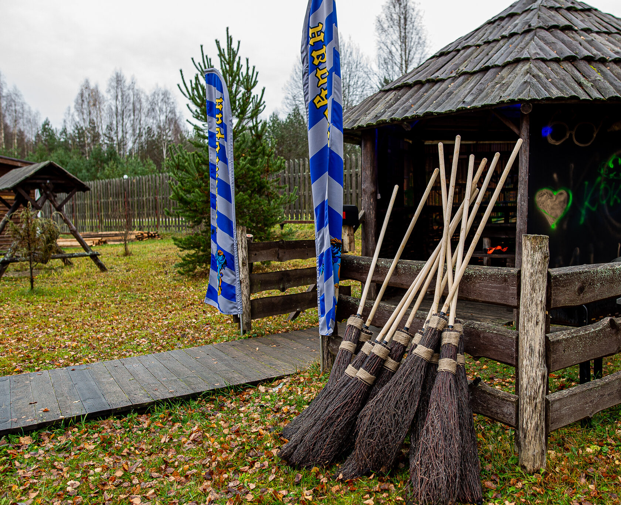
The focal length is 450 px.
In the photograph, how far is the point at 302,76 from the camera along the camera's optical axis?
405cm

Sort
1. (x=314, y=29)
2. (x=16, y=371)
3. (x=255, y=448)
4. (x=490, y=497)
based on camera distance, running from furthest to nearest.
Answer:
(x=16, y=371)
(x=314, y=29)
(x=255, y=448)
(x=490, y=497)

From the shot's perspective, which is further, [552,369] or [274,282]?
[274,282]

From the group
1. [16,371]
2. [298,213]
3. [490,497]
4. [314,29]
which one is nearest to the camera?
[490,497]

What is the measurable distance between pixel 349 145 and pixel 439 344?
27196 mm

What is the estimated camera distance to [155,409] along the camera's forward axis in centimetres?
371

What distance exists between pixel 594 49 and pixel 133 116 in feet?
134

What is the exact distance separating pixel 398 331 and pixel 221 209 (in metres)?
3.37

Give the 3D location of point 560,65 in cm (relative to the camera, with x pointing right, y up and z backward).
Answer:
(310, 231, -556)

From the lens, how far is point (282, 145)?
977 inches

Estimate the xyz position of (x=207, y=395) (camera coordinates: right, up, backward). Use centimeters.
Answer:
(-90, -125, -395)

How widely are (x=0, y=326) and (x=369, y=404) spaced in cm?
616

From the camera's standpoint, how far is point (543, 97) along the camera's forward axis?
481cm

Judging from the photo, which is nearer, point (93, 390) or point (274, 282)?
point (93, 390)

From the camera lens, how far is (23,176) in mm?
10586

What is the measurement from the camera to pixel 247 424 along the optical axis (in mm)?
3484

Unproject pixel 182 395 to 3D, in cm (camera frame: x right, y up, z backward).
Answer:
(-109, -122, -383)

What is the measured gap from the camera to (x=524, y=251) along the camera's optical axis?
261 centimetres

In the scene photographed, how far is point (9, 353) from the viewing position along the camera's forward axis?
5.28 meters

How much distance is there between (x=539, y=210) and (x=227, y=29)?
664cm

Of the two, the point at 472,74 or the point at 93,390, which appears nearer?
the point at 93,390

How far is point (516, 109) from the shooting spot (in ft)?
22.7

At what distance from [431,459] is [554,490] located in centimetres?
79
